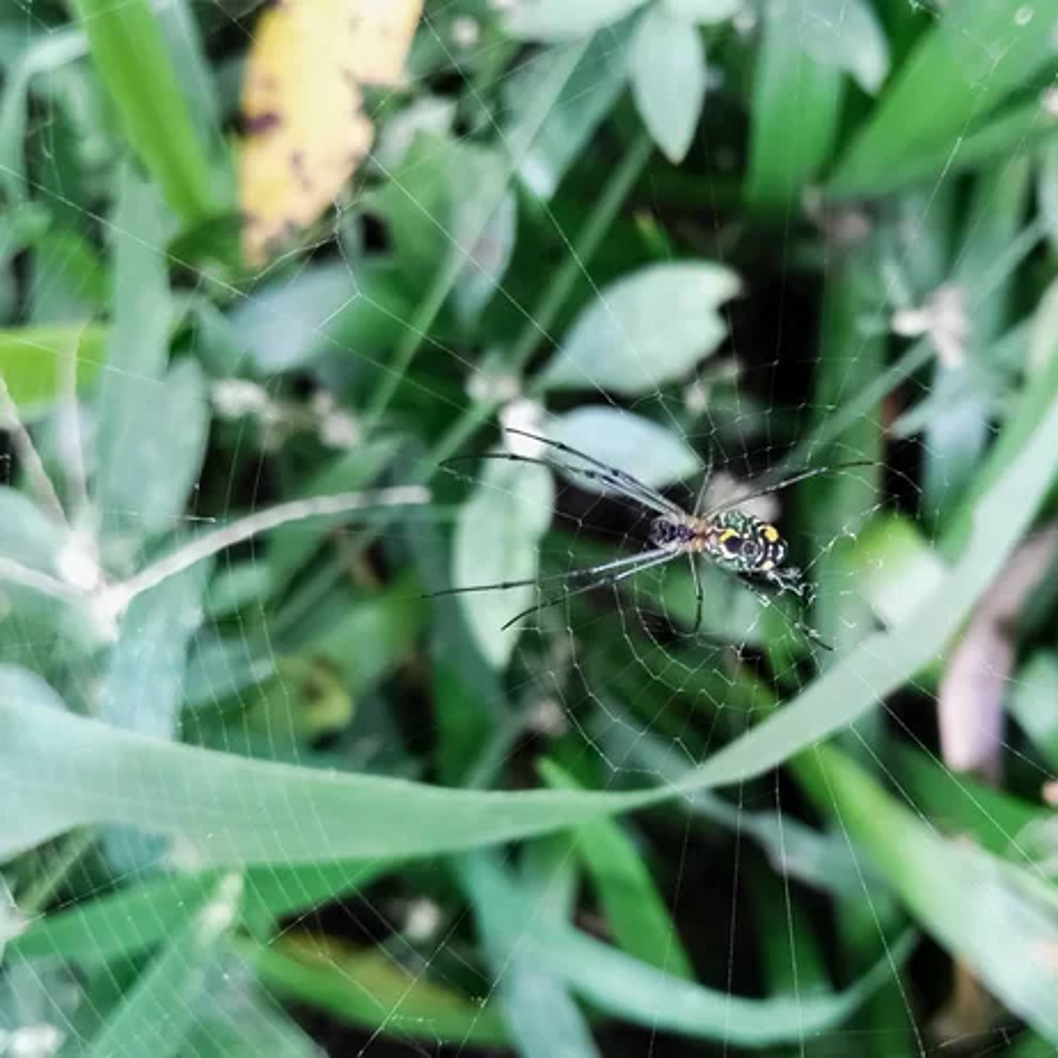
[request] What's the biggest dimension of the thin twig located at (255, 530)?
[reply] Maybe 0.03 metres.
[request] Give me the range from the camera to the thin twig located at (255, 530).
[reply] Roughly 0.15 metres.
